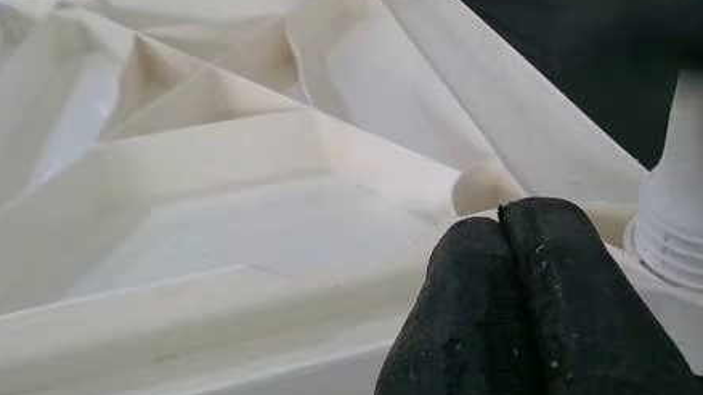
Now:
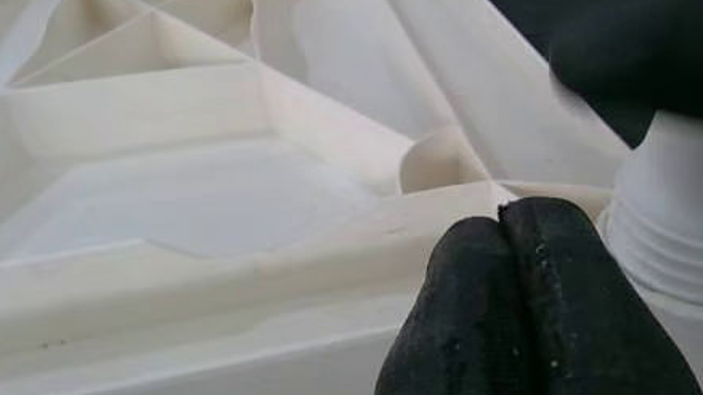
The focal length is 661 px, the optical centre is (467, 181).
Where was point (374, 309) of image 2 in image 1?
hidden
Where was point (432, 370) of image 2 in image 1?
on the gripper
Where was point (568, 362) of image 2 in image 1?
on the gripper
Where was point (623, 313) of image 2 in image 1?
on the gripper
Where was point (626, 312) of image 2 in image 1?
on the gripper
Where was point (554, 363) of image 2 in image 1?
on the gripper
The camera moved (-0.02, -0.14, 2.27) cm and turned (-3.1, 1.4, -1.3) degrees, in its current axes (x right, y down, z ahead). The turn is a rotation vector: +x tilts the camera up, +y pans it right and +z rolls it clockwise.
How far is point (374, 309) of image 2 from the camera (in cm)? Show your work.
Match in image 1: hidden, so can't triangulate
Depth ≈ 15.6 cm
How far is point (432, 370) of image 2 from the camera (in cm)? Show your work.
Match in image 1: it moves with the camera, so can't triangulate
Depth ≈ 6.3 cm
